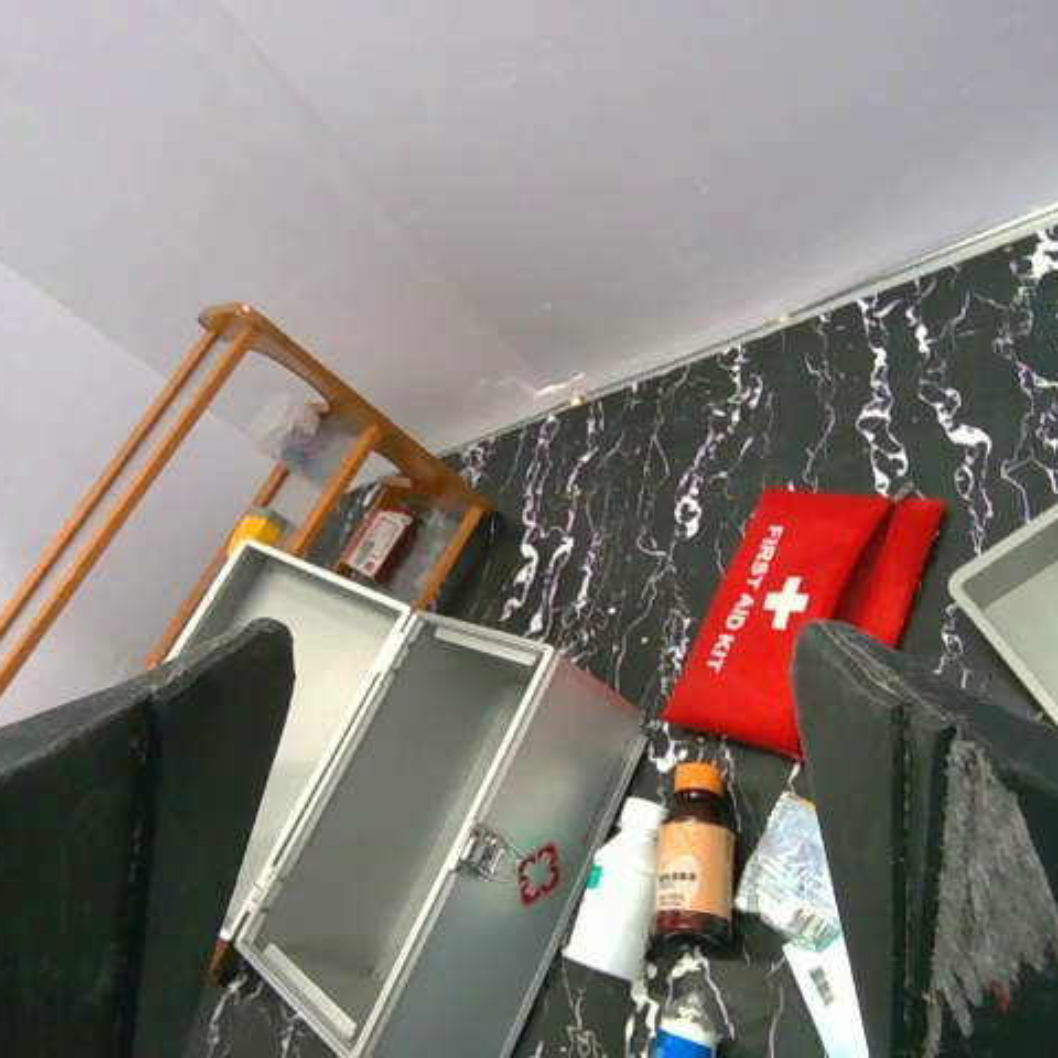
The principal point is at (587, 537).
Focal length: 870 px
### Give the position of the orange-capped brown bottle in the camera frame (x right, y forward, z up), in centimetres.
(5.7, 47.9, -19.0)

